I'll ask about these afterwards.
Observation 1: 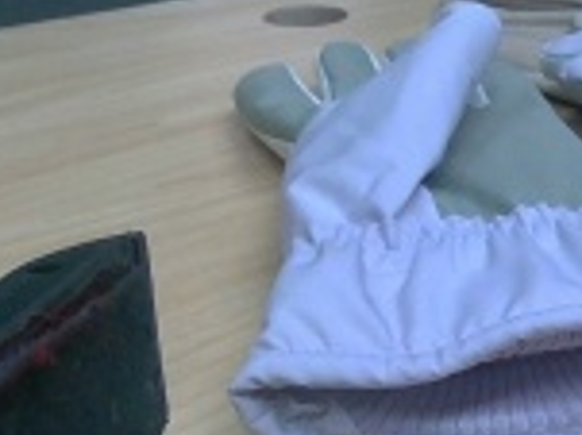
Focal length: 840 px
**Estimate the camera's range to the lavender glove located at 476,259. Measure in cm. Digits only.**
19.1

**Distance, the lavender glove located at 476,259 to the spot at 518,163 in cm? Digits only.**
6.2

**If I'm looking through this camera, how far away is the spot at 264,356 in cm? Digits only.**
16.8

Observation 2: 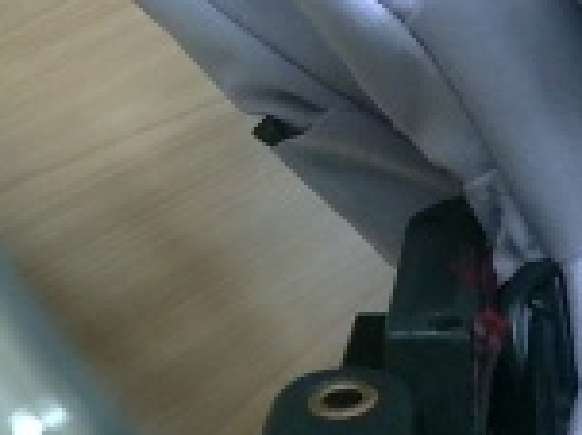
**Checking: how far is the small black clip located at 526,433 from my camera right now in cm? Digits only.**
8.1

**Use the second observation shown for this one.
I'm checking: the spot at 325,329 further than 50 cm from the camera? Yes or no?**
No

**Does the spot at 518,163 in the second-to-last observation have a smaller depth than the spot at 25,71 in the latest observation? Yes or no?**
Yes

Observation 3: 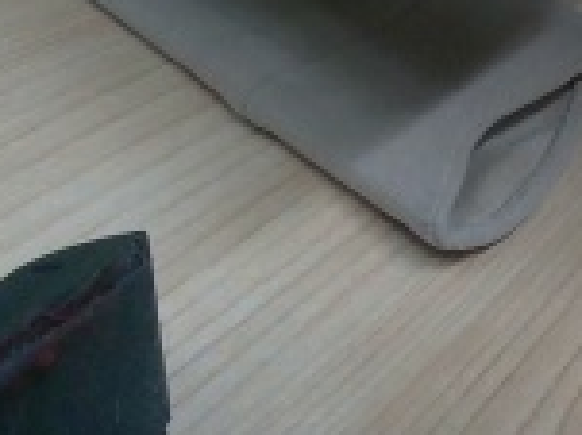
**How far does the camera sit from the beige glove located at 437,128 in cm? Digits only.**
18.2

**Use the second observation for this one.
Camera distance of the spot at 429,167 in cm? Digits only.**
10.3

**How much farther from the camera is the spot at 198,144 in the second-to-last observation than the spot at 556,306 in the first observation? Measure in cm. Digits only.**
12.0

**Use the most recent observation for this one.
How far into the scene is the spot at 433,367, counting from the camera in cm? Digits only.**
14.5

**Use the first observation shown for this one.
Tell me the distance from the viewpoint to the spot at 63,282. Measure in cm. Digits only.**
8.4

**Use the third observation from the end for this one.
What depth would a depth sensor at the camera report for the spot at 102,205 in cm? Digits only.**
30.7

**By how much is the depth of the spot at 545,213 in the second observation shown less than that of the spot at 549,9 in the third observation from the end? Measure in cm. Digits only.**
37.6

